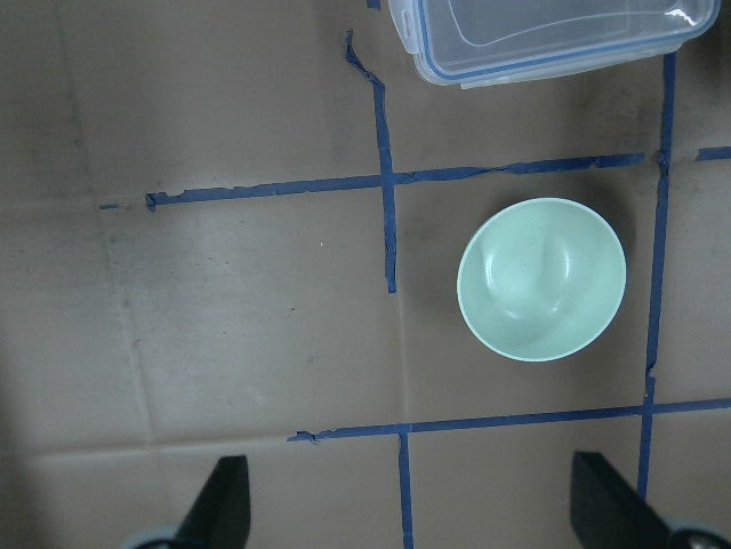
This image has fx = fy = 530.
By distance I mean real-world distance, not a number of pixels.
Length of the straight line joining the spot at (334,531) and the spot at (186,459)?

Around 7 inches.

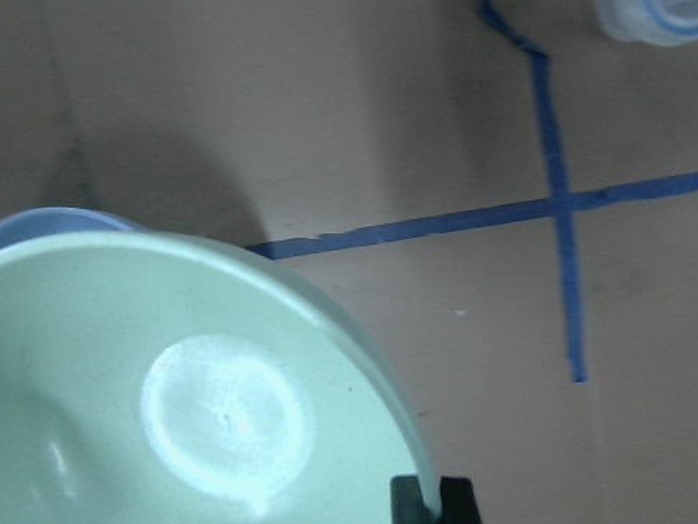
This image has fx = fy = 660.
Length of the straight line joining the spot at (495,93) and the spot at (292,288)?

Around 9 inches.

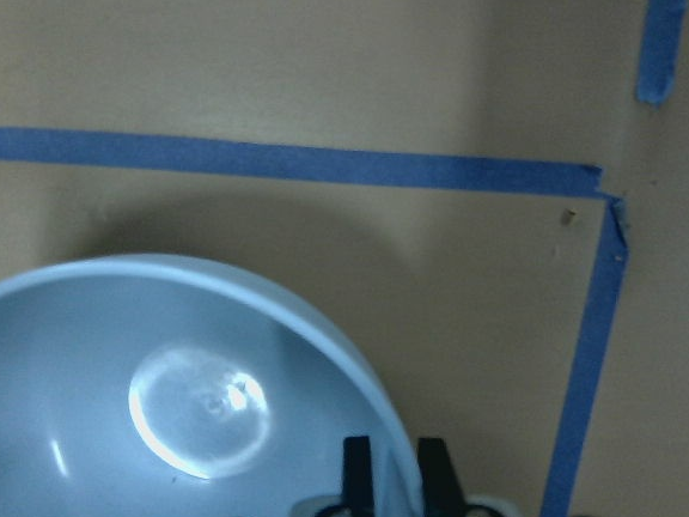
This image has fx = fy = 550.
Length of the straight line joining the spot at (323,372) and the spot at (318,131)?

Around 3 inches.

